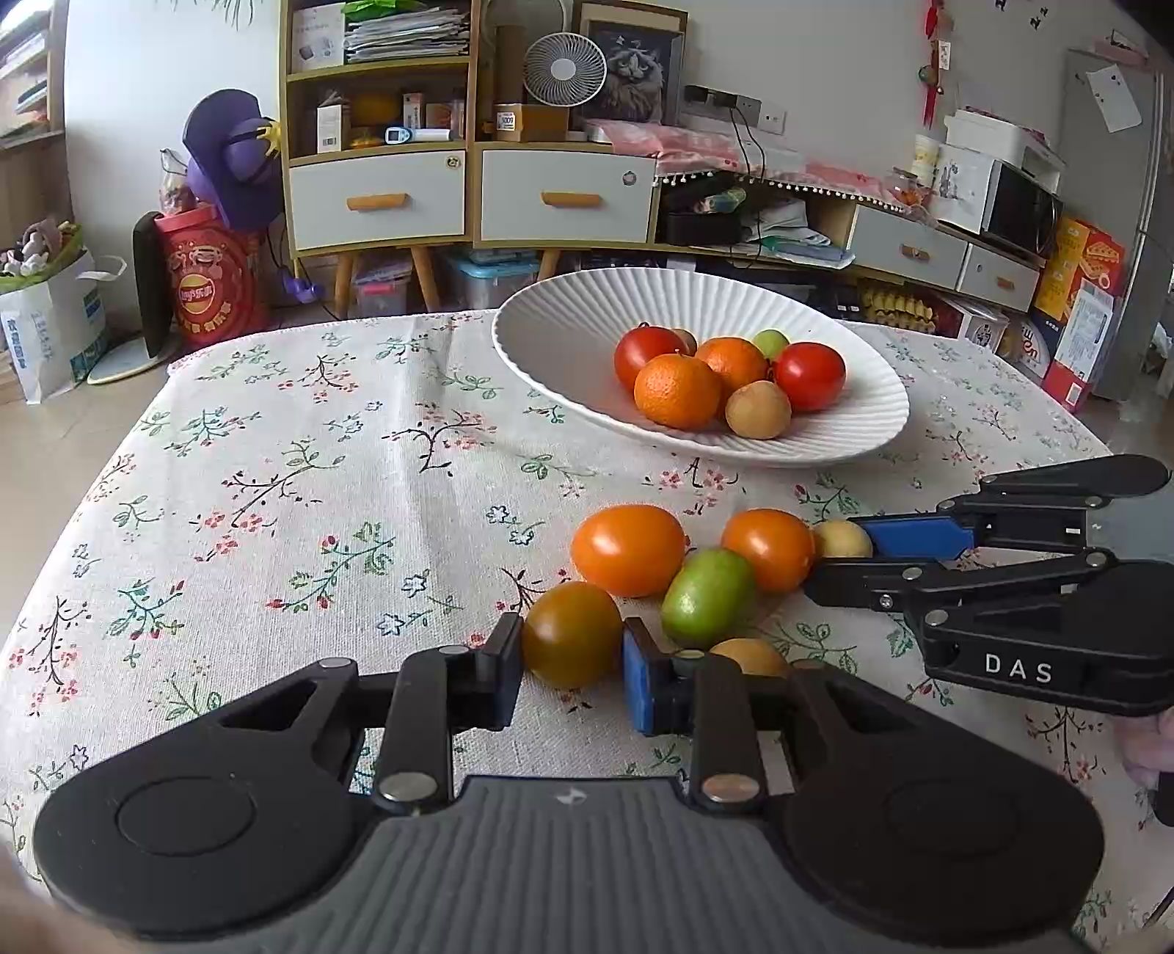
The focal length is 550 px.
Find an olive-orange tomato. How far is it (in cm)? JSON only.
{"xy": [571, 631], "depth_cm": 13.9}
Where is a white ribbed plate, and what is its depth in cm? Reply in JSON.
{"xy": [558, 344], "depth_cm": 26.8}
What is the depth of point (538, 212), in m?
0.996
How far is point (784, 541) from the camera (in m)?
0.173
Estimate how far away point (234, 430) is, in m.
0.245
